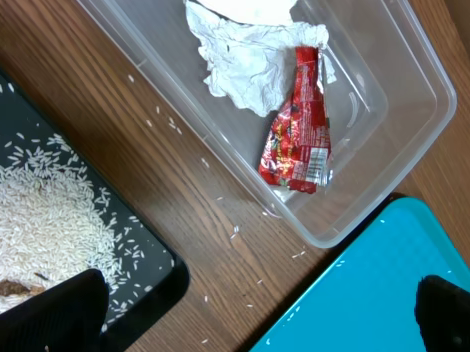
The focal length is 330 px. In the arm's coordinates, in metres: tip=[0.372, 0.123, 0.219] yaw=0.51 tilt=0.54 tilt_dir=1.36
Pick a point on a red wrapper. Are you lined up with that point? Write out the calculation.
Red wrapper: at (296, 155)
Going straight down, the gripper lands at: (173, 195)
Offset right in the picture: about 0.112 m
Offset up in the picture: about 0.038 m
Picture right, in the arm's axes = (cos(yaw), sin(yaw)) = (cos(0.51), sin(0.51)) = (0.873, 0.488)
Picture up, in the arm's axes = (-sin(yaw), cos(yaw)) = (-0.488, 0.873)
Move = offset right * picture right + offset up * picture up = 0.112 * (0.873, 0.488) + 0.038 * (-0.488, 0.873) = (0.079, 0.088) m
New position = tip + move = (0.372, 0.123) + (0.079, 0.088) = (0.451, 0.211) m
Distance to move = sqrt(0.079^2 + 0.088^2) = 0.118 m
Lined up (within 0.02 m)? 0.118 >= 0.02, so no
